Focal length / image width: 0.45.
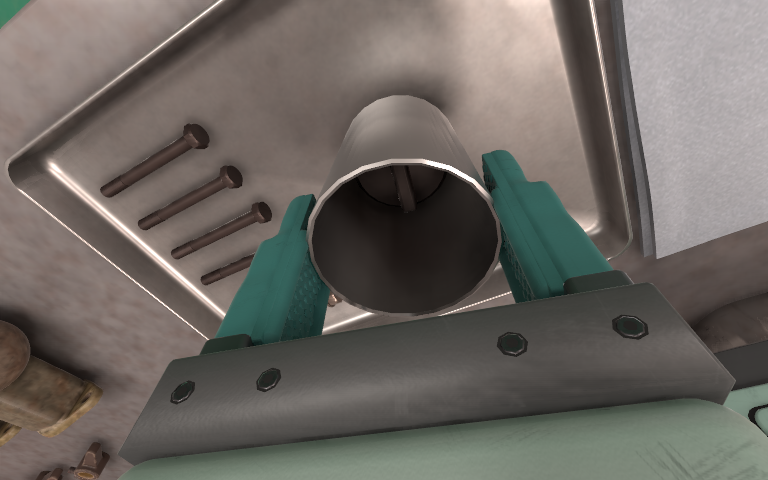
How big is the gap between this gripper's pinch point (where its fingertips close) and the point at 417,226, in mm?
37

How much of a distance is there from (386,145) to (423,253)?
0.067 m

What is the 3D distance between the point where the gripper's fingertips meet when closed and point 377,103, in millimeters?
54

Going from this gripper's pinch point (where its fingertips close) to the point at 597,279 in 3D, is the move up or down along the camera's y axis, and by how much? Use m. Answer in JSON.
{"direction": "down", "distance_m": 0.024}

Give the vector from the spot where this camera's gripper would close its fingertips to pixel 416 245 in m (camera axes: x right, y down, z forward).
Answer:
(0.008, 0.018, 0.023)

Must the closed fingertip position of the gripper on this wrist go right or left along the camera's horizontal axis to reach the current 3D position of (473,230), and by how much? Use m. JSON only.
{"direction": "right", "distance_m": 0.029}

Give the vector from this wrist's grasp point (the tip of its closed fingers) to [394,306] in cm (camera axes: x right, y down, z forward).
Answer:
(-0.3, 4.2, -0.5)

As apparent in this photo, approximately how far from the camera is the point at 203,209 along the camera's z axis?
239mm

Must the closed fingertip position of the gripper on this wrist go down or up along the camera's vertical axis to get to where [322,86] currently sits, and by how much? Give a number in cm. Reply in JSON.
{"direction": "up", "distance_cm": 6.6}

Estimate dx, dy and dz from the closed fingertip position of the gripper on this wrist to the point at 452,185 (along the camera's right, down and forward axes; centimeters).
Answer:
(2.8, -1.2, 3.3)

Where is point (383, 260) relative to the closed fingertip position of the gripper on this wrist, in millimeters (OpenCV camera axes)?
(-8, 25, 15)

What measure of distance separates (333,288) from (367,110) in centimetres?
8.7

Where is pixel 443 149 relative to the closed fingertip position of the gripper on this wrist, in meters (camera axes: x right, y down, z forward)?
(0.012, -0.014, -0.034)

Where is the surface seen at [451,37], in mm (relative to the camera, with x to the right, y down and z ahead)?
(33, -99, 178)

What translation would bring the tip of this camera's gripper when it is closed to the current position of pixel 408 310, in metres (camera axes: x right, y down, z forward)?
(0.002, 0.044, -0.007)

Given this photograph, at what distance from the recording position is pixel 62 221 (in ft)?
0.711

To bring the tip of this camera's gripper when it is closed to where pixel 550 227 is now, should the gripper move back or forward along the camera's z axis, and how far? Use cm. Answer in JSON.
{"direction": "back", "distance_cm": 5.9}

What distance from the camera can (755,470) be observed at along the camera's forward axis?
0.127 feet

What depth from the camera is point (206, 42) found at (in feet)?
0.590
